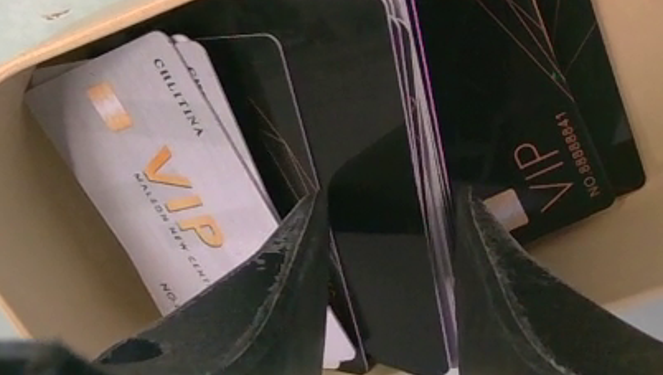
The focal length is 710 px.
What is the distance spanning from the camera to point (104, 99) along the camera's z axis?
0.160 metres

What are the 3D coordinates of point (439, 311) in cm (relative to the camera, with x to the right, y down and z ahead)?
(2.4, 2.7, 15.9)

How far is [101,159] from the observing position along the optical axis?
0.170 metres

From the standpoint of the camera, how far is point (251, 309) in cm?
9.0

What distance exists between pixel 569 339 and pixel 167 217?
0.118 metres

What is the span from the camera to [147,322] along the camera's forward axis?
201 millimetres

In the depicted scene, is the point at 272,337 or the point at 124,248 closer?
the point at 272,337

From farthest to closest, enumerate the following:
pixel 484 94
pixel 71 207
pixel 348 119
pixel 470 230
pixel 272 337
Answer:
pixel 71 207
pixel 484 94
pixel 348 119
pixel 470 230
pixel 272 337

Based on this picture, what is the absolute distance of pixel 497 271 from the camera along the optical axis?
0.100 m

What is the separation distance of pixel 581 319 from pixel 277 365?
0.036 meters

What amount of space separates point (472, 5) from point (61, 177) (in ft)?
0.356

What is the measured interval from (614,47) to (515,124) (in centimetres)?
3.4

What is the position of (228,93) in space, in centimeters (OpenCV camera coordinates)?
(-2.1, -2.0, 15.2)

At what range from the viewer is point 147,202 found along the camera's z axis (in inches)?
6.86

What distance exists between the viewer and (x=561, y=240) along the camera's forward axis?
0.594ft

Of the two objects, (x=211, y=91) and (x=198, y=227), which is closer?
(x=211, y=91)

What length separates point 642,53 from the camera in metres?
0.170

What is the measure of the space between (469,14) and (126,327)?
12.1 cm

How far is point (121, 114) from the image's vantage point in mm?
161

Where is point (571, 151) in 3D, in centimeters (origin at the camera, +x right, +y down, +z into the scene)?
(5.8, -0.9, 16.9)

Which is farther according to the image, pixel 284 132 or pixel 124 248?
pixel 124 248

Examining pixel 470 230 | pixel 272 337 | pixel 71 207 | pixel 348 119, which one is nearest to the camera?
pixel 272 337
